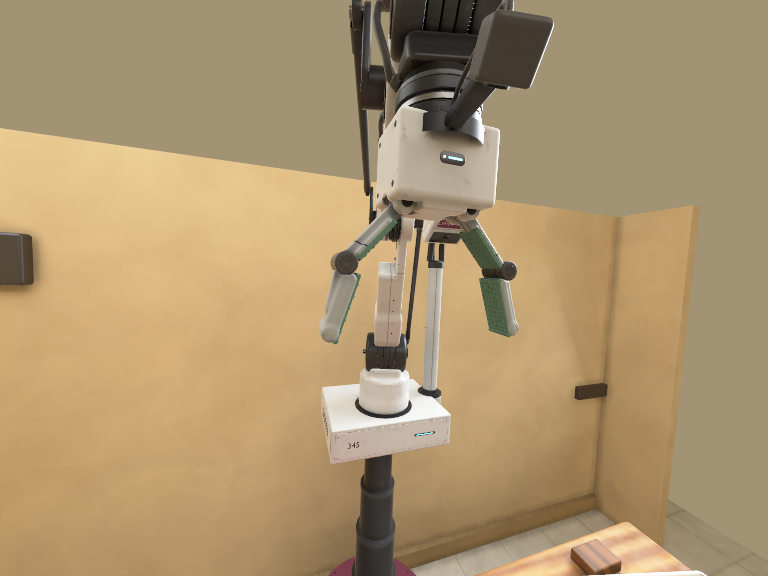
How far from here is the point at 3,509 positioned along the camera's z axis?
0.939 m

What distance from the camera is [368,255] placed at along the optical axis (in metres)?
1.270

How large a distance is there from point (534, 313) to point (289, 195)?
1.457 metres

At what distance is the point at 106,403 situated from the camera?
100.7 cm

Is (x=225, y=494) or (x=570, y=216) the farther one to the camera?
(x=570, y=216)

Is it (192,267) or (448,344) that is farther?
(448,344)

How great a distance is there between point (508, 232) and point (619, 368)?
1169 mm

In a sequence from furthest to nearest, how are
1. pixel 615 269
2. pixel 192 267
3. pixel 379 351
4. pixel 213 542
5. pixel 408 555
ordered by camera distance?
1. pixel 615 269
2. pixel 408 555
3. pixel 213 542
4. pixel 192 267
5. pixel 379 351

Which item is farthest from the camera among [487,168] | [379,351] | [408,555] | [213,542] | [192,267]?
[408,555]

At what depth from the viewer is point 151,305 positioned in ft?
3.371

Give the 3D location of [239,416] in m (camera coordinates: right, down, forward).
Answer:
(-0.607, 0.540, 1.149)

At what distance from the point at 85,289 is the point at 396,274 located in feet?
3.646

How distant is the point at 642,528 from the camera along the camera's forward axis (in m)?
1.602

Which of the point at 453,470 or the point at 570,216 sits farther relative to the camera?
the point at 570,216

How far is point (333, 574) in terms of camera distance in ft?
3.783

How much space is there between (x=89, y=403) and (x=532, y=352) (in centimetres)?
204.3

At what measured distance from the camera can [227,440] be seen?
1141 mm

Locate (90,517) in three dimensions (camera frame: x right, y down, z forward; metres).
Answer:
(-1.090, 0.853, 1.016)

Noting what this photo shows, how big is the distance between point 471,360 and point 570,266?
0.858 meters

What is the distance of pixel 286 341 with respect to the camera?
1185mm

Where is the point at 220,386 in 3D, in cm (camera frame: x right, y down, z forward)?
(-66.9, 40.3, 111.9)

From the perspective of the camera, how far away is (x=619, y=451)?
1722mm

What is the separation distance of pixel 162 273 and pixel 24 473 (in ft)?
2.677
